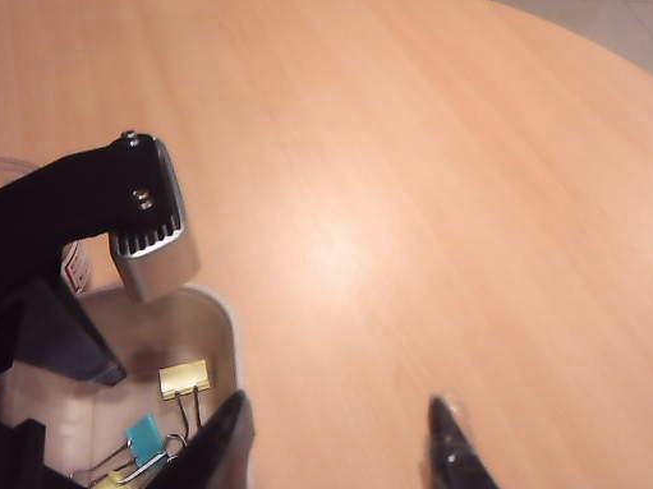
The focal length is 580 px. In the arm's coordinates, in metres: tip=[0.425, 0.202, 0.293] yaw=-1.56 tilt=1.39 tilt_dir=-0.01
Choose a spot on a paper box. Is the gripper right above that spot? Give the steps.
Paper box: at (221, 318)
Going straight down, the gripper lands: below the picture
Error right in the picture ≈ -0.069 m
Error up in the picture ≈ 0.146 m
Picture right, in the arm's axes = (cos(yaw), sin(yaw)) = (cos(-1.56), sin(-1.56)) = (0.011, -1.000)
Picture up, in the arm's axes = (-sin(yaw), cos(yaw)) = (1.000, 0.011)
Move = error right * picture right + error up * picture up = -0.069 * (0.011, -1.000) + 0.146 * (1.000, 0.011) = (0.145, 0.071) m
Goal = tip + move = (0.425, 0.202) + (0.145, 0.071) = (0.570, 0.273) m
Length of the move = sqrt(0.145^2 + 0.071^2) = 0.161 m
Lined up (within 0.02 m)? 0.161 >= 0.02, so no
